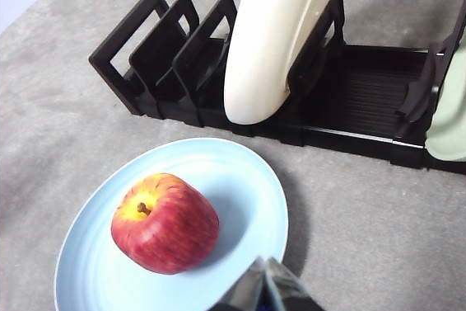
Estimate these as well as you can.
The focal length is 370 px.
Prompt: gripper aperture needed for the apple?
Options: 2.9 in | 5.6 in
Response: 2.9 in

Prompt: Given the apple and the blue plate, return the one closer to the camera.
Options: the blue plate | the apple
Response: the apple

